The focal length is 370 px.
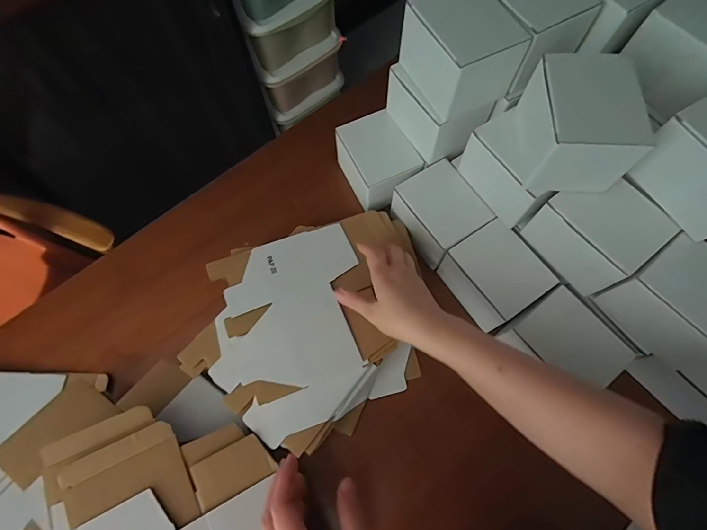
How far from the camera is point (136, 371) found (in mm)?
529

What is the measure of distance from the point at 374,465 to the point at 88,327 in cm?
52.1

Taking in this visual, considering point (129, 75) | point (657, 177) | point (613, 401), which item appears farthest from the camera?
point (129, 75)

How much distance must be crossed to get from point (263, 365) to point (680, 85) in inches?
22.73

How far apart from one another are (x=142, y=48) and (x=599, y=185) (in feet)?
3.61

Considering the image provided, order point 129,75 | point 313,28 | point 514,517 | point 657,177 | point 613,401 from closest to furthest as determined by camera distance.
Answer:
point 613,401 < point 657,177 < point 514,517 < point 129,75 < point 313,28

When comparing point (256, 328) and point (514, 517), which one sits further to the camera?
point (514, 517)

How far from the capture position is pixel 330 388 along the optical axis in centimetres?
46.3

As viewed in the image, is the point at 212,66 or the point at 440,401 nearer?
the point at 440,401

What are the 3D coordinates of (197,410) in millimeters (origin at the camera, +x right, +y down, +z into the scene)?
(-204, 190, 490)

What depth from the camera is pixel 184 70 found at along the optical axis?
105.7 centimetres

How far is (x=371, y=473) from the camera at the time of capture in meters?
0.67

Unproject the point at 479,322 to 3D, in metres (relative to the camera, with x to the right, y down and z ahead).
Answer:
(0.177, 0.081, 0.524)

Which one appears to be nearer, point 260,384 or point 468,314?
point 260,384

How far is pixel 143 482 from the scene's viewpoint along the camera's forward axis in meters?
0.40

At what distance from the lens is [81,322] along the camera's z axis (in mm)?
567

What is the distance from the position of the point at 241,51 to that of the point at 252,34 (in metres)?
0.07

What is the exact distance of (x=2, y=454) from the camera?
41.8 centimetres

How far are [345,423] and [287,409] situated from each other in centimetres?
8.9

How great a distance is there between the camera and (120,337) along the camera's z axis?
0.56 metres

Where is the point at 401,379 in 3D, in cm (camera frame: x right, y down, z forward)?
(6.6, 15.7, 51.0)

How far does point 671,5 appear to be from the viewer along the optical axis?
463 mm

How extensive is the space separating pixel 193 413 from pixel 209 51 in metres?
0.99
